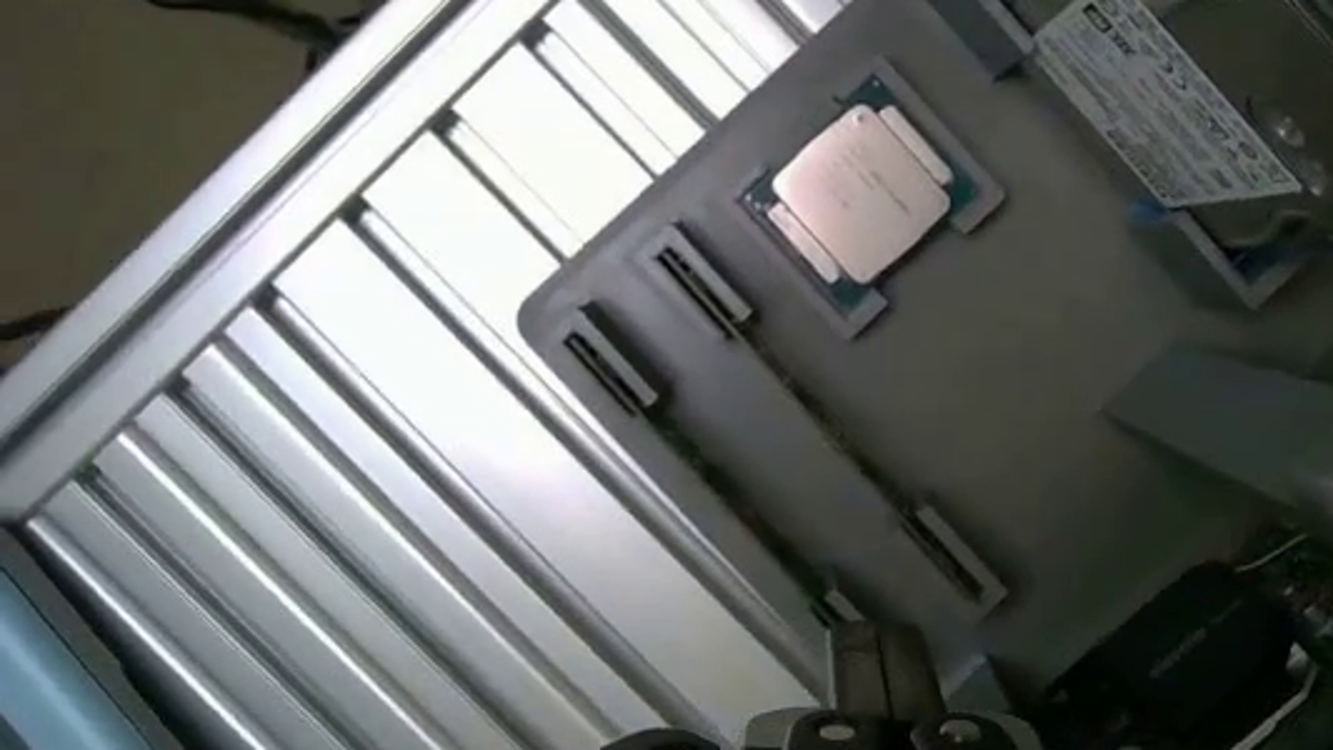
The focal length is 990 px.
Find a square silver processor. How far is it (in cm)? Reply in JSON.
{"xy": [864, 196], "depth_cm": 28.8}
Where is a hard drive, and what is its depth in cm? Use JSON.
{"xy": [1269, 106], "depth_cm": 19.2}
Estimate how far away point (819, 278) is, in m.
0.292
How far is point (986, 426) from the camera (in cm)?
30.3
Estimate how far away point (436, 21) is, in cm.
30.9
